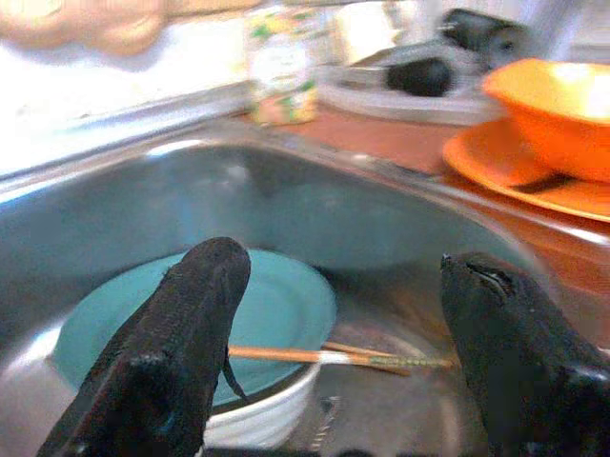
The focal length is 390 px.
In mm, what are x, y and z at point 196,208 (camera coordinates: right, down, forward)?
(-119, -27, 412)

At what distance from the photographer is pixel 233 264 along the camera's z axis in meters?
0.092

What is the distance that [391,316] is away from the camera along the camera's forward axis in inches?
13.93

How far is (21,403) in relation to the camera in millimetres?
301

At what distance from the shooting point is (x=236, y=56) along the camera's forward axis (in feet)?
1.683

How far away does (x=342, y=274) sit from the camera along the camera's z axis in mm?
388

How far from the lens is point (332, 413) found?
0.990 ft

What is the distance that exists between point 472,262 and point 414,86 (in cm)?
38.1

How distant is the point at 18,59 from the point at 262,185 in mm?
255

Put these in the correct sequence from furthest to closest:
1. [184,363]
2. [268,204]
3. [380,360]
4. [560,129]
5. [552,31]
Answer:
[552,31], [268,204], [380,360], [560,129], [184,363]

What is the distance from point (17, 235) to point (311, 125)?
1.013 feet

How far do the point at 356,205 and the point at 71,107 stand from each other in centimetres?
31.6

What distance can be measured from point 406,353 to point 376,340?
0.094ft

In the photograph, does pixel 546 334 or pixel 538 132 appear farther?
pixel 538 132

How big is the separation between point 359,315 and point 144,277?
21.8 centimetres

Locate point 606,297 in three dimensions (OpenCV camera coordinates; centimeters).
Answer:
(14.8, 3.2, 18.7)

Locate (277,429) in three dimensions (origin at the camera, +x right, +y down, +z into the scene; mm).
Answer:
(-19, 129, 251)

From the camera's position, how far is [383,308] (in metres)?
0.359

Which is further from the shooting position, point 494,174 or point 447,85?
point 447,85

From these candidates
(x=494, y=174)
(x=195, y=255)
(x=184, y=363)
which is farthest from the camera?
(x=494, y=174)

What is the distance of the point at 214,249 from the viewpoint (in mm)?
93

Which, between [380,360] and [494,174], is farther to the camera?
[380,360]

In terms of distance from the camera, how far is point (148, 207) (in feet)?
1.266
